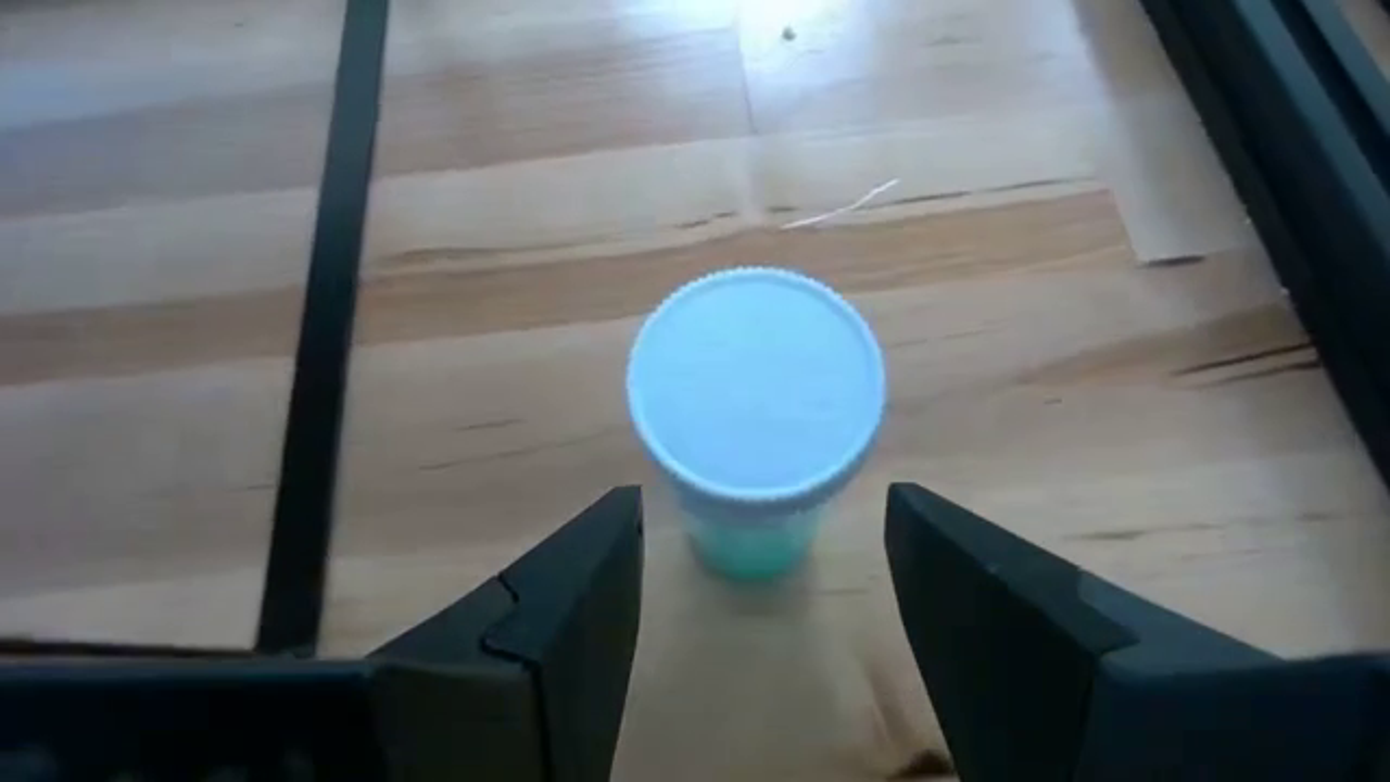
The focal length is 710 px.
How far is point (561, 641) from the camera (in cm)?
6.4
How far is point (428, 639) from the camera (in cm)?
6.1
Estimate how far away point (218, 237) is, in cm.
16.3
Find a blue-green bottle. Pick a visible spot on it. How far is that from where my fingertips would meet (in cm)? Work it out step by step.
Where the fingertips would meet: pixel (775, 511), depth ≈ 10.9 cm
Blue-green bottle: pixel (756, 413), depth ≈ 7.9 cm
Forward = object depth - fingertip depth = 7.9 - 10.9 = -3.0 cm
Right of the fingertips ≈ -0.5 cm
Down from the fingertips ≈ -1.6 cm
Total distance = √(forward² + right² + down²) = √((-3.0)² + (-0.5)² + (-1.6)²) = 3.4 cm
